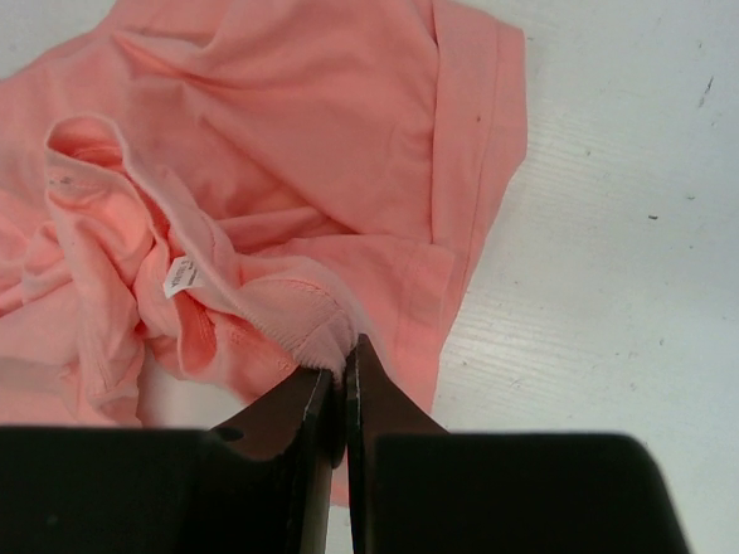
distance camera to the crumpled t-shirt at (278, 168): 271 mm.
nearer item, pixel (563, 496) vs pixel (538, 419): Pixel (563, 496).
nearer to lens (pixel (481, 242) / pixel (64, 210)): Pixel (64, 210).
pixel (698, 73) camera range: 260 mm.
